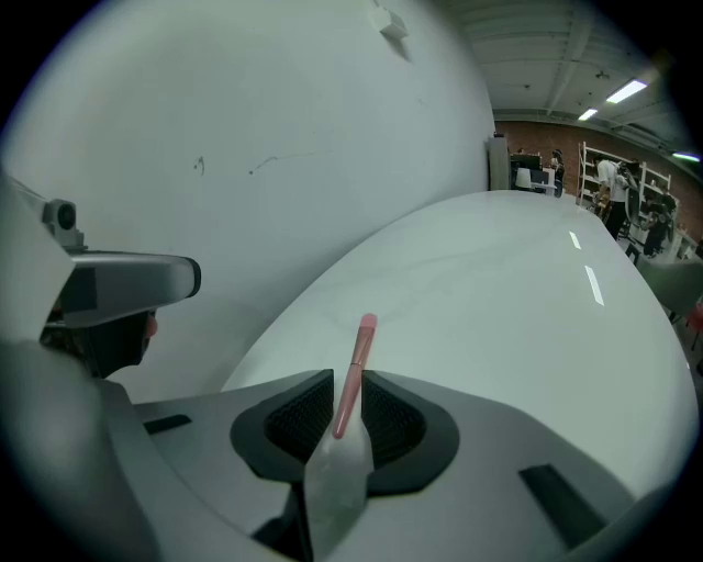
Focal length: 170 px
**Question:** Which has the lower depth value, pixel x=243, y=356 or pixel x=421, y=322? Tell me briefly.
**Answer:** Should be pixel x=421, y=322.

**Question:** Can you estimate how far pixel x=445, y=190 is from pixel x=353, y=280 in millimeters? Tell me briefly.
**Answer:** 551 mm

**Question:** Need depth of pixel x=392, y=268 from the camera. I need it in millimeters. Answer in a sentence.
**Answer:** The camera is 243 mm from pixel x=392, y=268.

**Question:** Of the two, pixel x=445, y=190 and pixel x=443, y=294, which is closest to the camera? Tell me briefly.
**Answer:** pixel x=443, y=294

